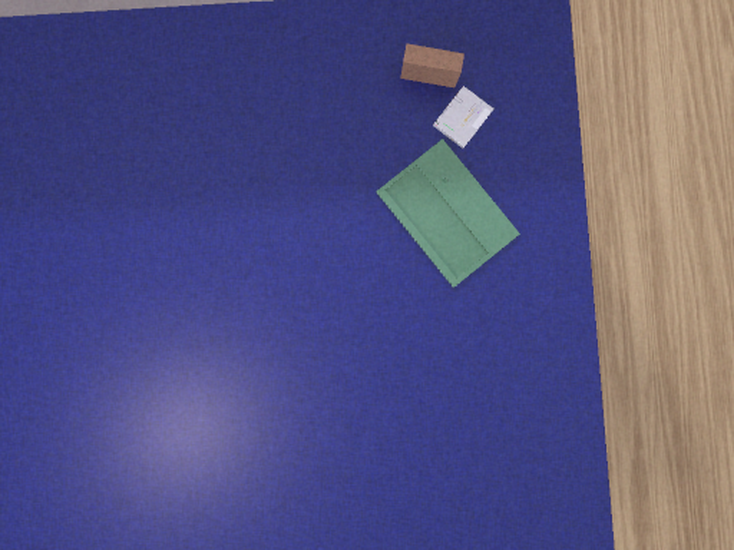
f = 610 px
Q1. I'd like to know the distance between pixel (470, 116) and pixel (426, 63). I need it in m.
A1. 0.090

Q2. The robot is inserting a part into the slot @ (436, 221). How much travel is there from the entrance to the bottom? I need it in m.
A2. 0.005

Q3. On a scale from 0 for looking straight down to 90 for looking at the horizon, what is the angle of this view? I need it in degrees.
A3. 3

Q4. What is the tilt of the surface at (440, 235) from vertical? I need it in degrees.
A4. 90

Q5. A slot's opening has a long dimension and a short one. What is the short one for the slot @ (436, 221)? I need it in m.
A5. 0.051

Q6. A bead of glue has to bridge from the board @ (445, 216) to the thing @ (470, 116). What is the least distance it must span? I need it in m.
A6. 0.008

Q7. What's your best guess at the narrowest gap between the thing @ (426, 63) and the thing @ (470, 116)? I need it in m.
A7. 0.008

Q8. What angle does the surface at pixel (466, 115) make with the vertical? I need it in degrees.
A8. 90

